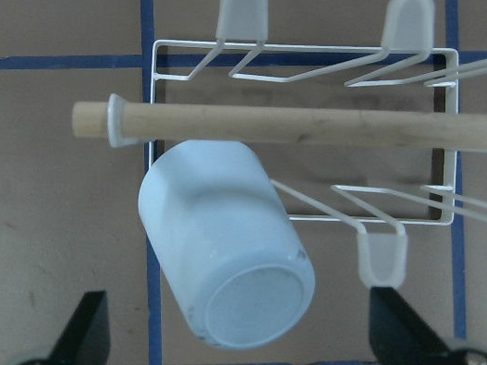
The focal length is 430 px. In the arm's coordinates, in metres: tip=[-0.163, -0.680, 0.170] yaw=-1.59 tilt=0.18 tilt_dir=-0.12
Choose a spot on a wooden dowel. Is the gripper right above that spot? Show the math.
Wooden dowel: pixel (143, 120)
Spot straight below the gripper: (232, 285)
Error right in the picture ≈ -0.032 m
Error up in the picture ≈ 0.066 m
Picture right, in the arm's axes = (cos(yaw), sin(yaw)) = (cos(-1.59), sin(-1.59)) = (-0.019, -1.000)
Picture up, in the arm's axes = (-sin(yaw), cos(yaw)) = (1.000, -0.019)
Move = error right × picture right + error up × picture up = -0.032 × (-0.019, -1.000) + 0.066 × (1.000, -0.019) = (0.067, 0.031) m
New position = tip + move = (-0.163, -0.680) + (0.067, 0.031) = (-0.096, -0.649) m
Length of the move = √(0.067² + 0.031²) = 0.074 m
Lined up (within 0.02 m)? 0.074 ≥ 0.02, so no
